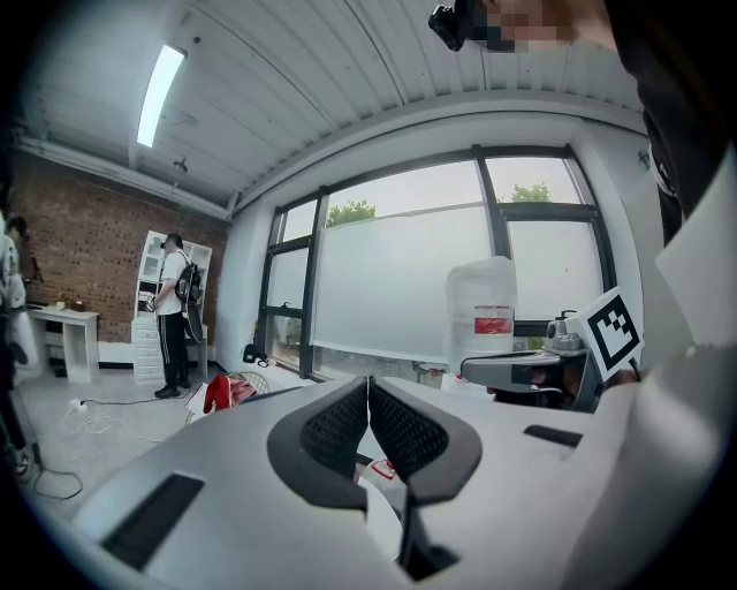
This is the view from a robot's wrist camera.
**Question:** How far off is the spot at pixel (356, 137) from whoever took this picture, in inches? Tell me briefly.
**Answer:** The spot at pixel (356, 137) has a depth from the camera of 54.4 in.

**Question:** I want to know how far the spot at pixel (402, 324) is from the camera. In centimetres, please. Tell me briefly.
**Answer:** In camera coordinates, the spot at pixel (402, 324) has a depth of 144.3 cm.

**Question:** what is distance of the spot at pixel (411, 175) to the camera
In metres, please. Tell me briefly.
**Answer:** In camera coordinates, the spot at pixel (411, 175) has a depth of 1.588 m.

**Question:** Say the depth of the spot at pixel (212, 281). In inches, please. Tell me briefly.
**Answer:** The spot at pixel (212, 281) lies at roughly 96.7 in from the camera.

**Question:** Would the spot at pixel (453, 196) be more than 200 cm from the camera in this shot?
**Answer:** Nope.

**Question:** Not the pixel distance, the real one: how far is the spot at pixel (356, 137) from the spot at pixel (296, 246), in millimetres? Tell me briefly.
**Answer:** From the spot at pixel (356, 137) to the spot at pixel (296, 246) it is 1392 mm.

